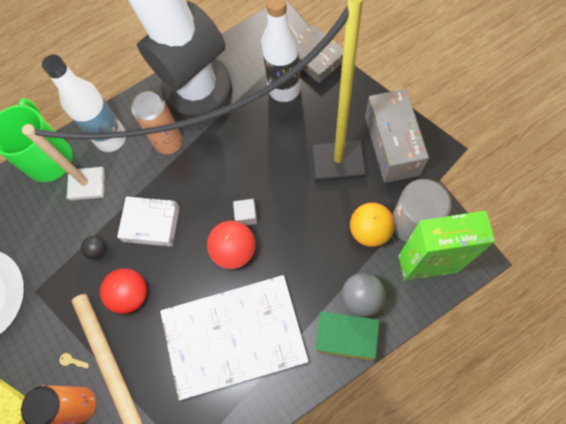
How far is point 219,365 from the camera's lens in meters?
0.828

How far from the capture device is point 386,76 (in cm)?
176.4

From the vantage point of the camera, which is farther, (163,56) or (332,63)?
(332,63)

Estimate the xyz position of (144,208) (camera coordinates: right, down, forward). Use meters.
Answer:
(-0.233, -0.007, 0.900)

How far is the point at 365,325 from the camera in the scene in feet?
2.680

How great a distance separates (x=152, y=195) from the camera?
93.9cm

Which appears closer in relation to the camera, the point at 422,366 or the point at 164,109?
the point at 164,109

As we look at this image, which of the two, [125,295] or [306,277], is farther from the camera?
[306,277]

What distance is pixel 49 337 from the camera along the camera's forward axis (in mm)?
869

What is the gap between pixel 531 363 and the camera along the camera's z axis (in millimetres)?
1452

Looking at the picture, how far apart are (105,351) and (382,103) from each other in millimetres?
597

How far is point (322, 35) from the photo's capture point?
994mm

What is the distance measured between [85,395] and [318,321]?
0.366m

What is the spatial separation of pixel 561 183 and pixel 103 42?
1.567 meters

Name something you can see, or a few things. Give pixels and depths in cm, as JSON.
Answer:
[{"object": "mug", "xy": [19, 141], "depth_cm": 95.1}, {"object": "can", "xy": [57, 405], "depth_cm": 70.7}, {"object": "sponge", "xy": [347, 336], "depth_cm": 81.3}]

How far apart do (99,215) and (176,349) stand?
276 mm

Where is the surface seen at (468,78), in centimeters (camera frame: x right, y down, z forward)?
(60.4, -43.7, 174.5)

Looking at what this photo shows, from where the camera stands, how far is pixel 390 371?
57.68 inches
